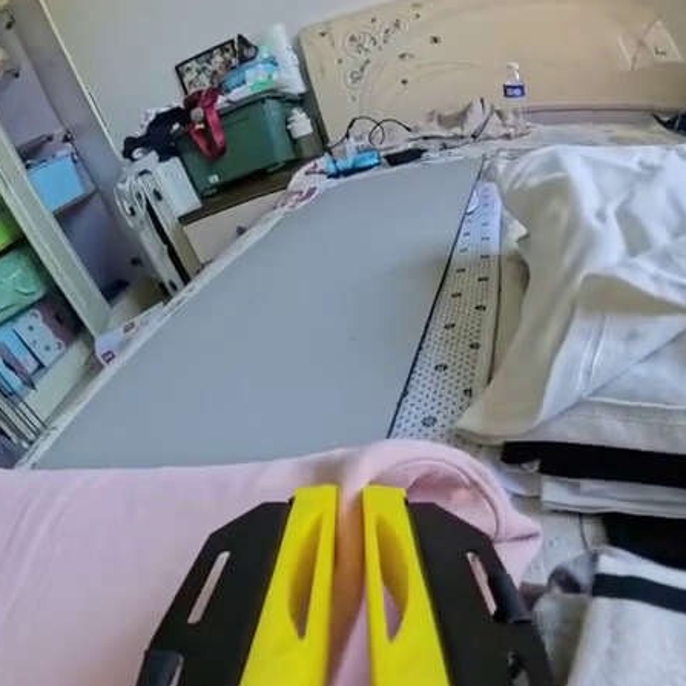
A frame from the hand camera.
Of the spot at x=611, y=536 and the spot at x=264, y=175, which is a longer way from the camera?
Answer: the spot at x=264, y=175
Less than 9 in between the lens and the spot at x=445, y=266? Return a boolean.
Answer: false
60 in: is the spot at x=108, y=174 farther than that from the camera? Return a boolean.
Answer: true
Going by depth from the camera, is the spot at x=550, y=301 the nearer one relative to the spot at x=474, y=180? Return a boolean.
Answer: true
Using depth, how far is the spot at x=550, y=301 from the spot at x=611, y=536?
Answer: 6.4 in
I'd like the distance from the camera to the spot at x=194, y=344.
Answer: 22.6 in
